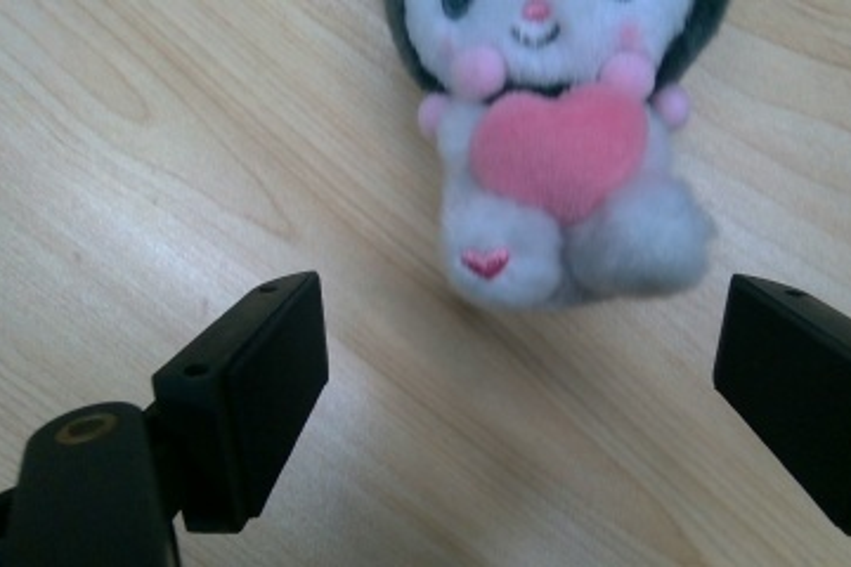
The distance from the camera to the pink heart @ (559, 147) is eighty-eight millimetres.
The width across the pink heart @ (559, 147) works out to twenty-eight millimetres.
The z-distance from the camera to the small plush doll is ninety-two millimetres.
